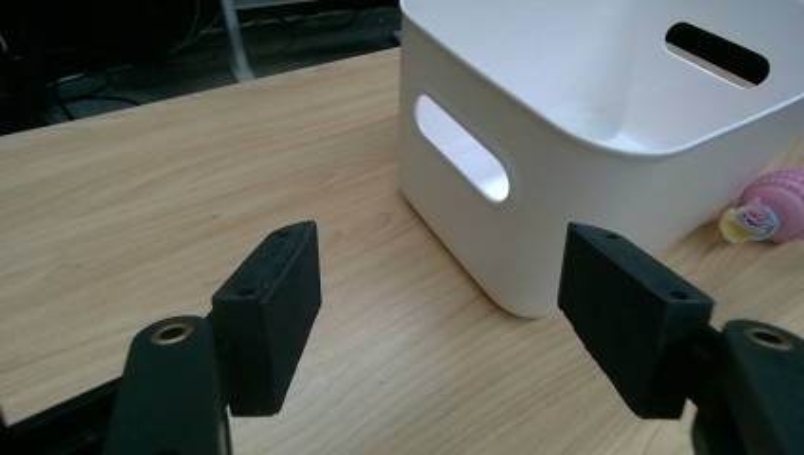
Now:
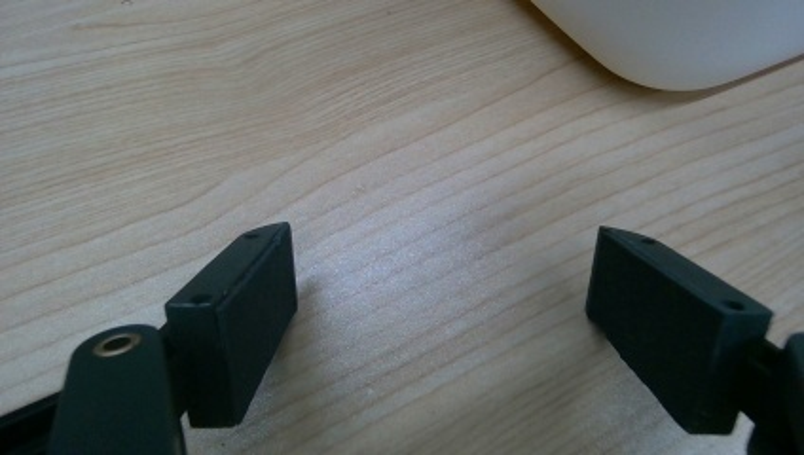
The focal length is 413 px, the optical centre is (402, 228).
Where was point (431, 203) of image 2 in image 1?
[416, 389]
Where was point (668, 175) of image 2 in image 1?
[530, 363]
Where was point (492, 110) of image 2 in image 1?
[442, 330]
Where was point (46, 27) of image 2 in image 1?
[191, 285]
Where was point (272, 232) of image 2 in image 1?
on the gripper
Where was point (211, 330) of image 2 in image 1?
on the gripper
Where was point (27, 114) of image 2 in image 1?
hidden
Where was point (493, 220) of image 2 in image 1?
[447, 396]
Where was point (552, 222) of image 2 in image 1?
[475, 395]
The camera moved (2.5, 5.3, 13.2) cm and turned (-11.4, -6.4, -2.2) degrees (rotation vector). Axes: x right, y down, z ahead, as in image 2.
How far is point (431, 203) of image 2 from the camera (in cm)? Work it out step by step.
Same point in image 1: (416, 389)
Lens distortion: small
Without the rotation = (416, 389) rotated by (11.4, 6.4, 2.2) degrees = (456, 302)
Parallax in y = 302 − 203 = 99 px
Pixels from centre = 302 − 228 = 74 px
Depth = (focal length × move down − pixels from centre × move ahead) ÷ parallax = (413 × 5.3 − 74 × 13.2) ÷ 99 = (2188.9 − 976.8) ÷ 99 = 1212.1 ÷ 99 = 12.2 cm
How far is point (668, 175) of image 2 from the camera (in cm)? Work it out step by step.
Same point in image 1: (530, 363)
Lens distortion: small
Without the rotation = (530, 363) rotated by (11.4, 6.4, 2.2) degrees = (572, 286)
Parallax in y = 286 − 175 = 111 px
Pixels from centre = 286 − 228 = 58 px
Depth = (focal length × move down − pixels from centre × move ahead) ÷ parallax = (413 × 5.3 − 58 × 13.2) ÷ 111 = (2188.9 − 765.6) ÷ 111 = 1423.3 ÷ 111 = 12.8 cm
